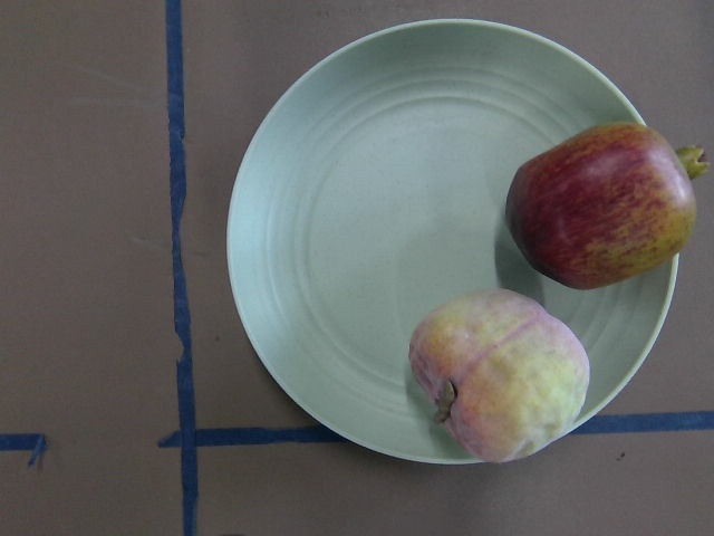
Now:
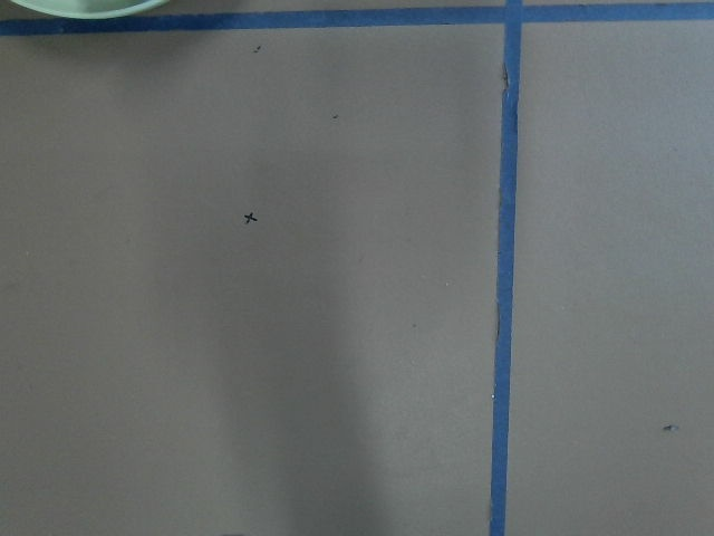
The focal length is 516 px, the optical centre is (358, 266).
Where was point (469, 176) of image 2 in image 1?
out of view
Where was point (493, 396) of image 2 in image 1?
out of view
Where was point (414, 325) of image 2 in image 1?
out of view
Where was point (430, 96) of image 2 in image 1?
out of view
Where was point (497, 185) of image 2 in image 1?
out of view
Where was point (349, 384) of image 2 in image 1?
out of view
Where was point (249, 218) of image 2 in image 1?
out of view
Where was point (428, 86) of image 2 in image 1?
out of view
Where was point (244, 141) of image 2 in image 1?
out of view
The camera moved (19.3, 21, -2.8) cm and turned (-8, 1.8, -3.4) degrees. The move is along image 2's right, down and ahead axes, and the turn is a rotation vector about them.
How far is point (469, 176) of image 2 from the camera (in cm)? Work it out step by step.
In image 1: out of view, so can't triangulate
Depth ≈ 33.0 cm
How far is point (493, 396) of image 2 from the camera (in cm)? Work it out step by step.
In image 1: out of view, so can't triangulate
Depth ≈ 34.4 cm
